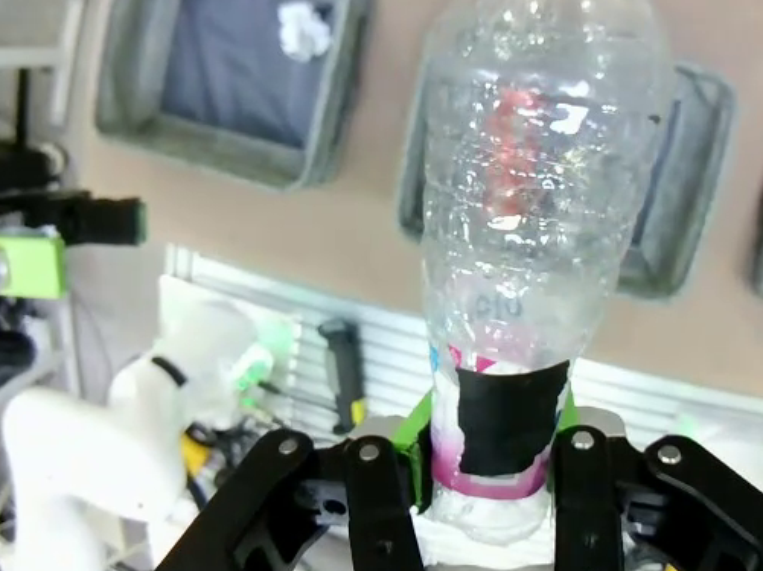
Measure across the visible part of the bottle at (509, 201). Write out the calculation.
Real size ≈ 3.8 cm
Opposite edges: (425, 201), (641, 201)
Size in pixels = 641 - 425 = 216 px
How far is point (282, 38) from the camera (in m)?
0.557
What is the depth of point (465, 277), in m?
0.096
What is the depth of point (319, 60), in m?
0.557
